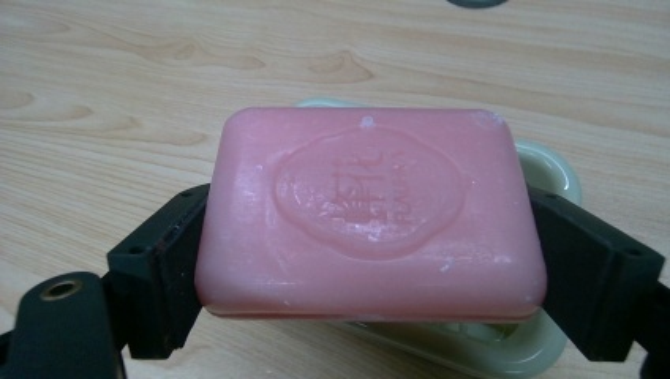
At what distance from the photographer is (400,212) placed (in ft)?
0.24

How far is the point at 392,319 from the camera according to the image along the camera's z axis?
0.07 meters

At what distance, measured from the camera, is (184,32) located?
23.2 cm

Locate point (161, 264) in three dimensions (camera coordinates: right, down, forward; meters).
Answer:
(-0.033, 0.014, 0.065)

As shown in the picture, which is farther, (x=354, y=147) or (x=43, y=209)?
(x=43, y=209)

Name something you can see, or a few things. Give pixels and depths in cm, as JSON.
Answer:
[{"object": "pale green soap dish", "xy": [545, 171], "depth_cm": 12.6}]

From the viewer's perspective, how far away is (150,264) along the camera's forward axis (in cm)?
6.3

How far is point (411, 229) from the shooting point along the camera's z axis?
73 mm

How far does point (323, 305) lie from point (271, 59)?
17.9cm

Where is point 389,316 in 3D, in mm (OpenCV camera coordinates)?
(11, 26, 70)

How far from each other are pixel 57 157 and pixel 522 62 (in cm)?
27.0

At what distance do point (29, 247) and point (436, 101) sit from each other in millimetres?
225

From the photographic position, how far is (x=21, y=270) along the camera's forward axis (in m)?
0.17

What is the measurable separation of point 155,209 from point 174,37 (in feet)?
0.42

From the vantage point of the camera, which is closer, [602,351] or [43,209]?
[602,351]

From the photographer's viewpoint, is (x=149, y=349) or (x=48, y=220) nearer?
(x=149, y=349)

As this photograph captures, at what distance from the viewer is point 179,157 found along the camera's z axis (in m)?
0.19

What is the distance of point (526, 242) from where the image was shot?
0.07 metres
